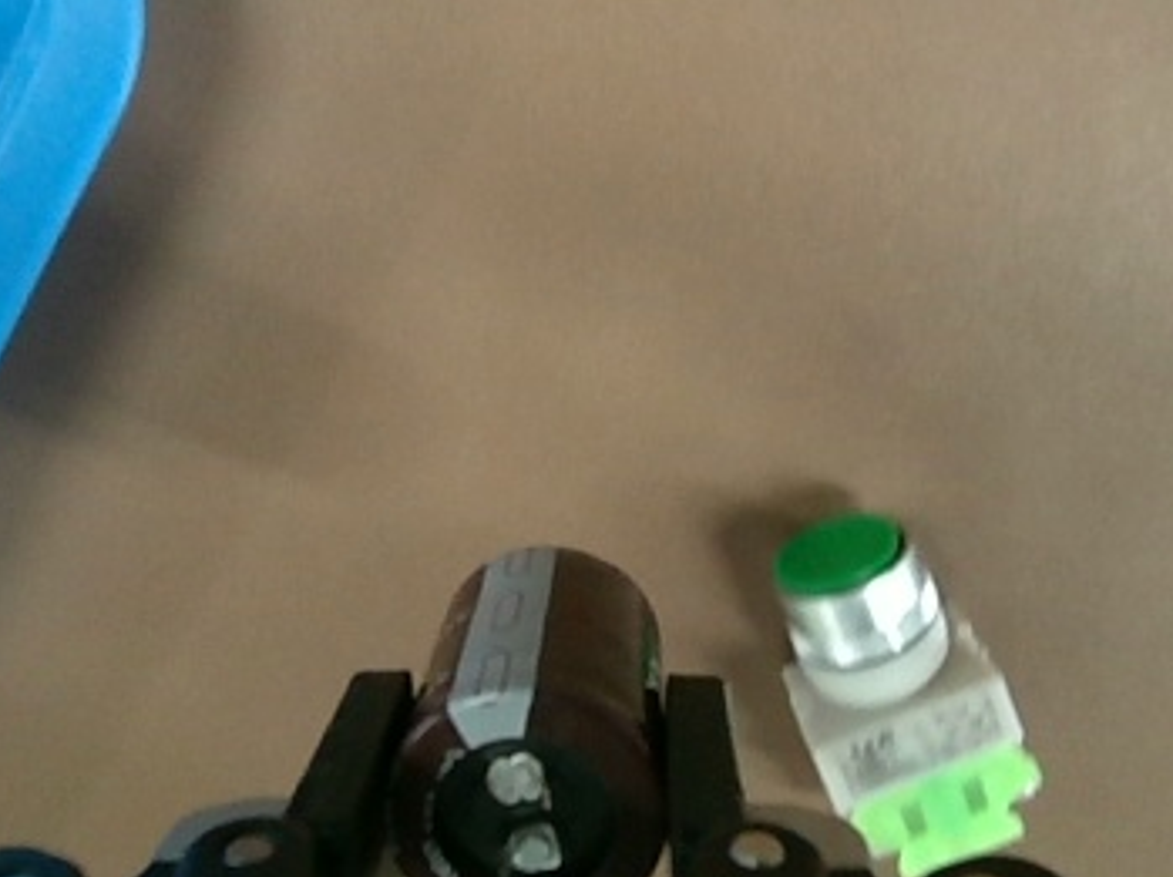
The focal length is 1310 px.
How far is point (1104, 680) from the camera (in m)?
0.267
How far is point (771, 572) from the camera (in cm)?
25.4
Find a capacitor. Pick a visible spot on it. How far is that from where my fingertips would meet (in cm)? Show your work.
Where the fingertips would meet: pixel (533, 799), depth ~ 16.4 cm
Capacitor: pixel (529, 737), depth ~ 13.7 cm
Forward = object depth - fingertip depth = 13.7 - 16.4 = -2.7 cm
Right of the fingertips ~ 0.1 cm
Down from the fingertips ~ -1.7 cm
Distance = sqrt(forward**2 + right**2 + down**2) = sqrt((-2.7)**2 + 0.1**2 + (-1.7)**2) = 3.2 cm
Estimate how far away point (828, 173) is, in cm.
23.5
